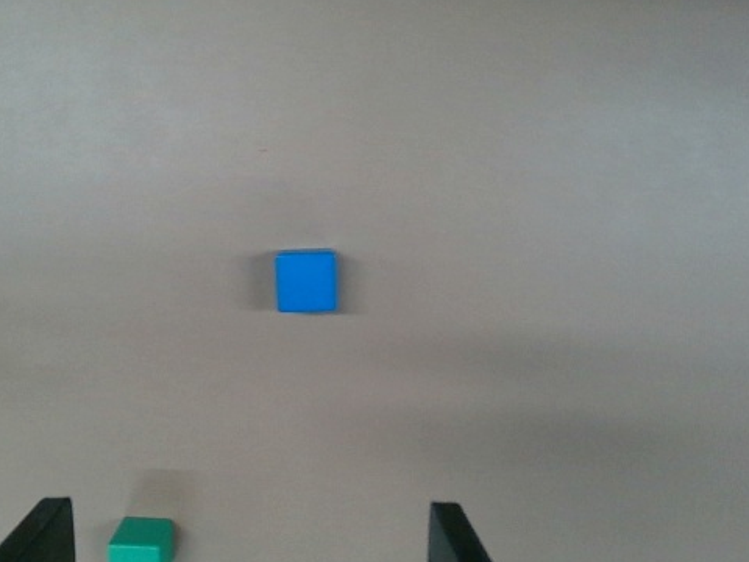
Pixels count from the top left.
- the royal blue matte cube @ 305,272 depth estimate (centimetres): 50.7
- the royal blue matte cube @ 305,272 width (real) (centimetres): 5.0
